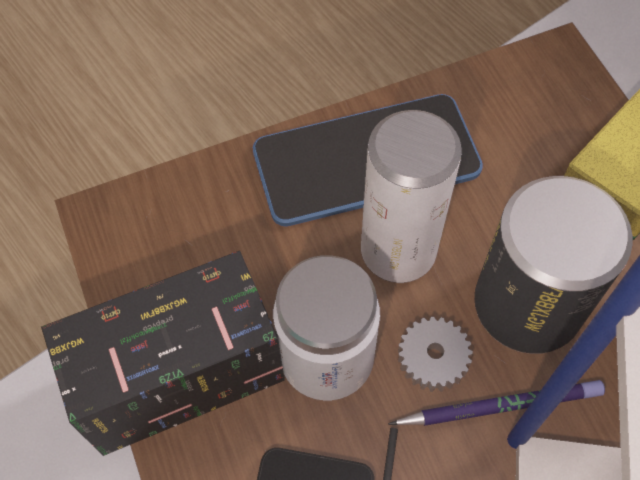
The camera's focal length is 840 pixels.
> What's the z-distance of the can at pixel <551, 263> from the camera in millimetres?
465 mm
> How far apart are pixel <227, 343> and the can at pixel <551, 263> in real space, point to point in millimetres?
187 mm
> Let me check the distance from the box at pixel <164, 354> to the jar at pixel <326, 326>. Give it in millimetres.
94 mm
